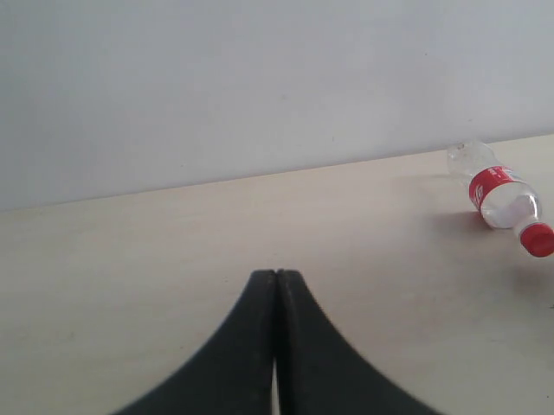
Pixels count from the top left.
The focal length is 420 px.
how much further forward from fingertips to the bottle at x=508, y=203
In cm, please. 33.9 centimeters
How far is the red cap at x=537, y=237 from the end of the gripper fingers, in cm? 37.0 centimeters
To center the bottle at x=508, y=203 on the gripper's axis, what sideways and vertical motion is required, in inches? right: 10.1 inches and down: 4.4 inches
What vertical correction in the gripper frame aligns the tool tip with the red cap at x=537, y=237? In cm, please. down: 11.1 centimeters
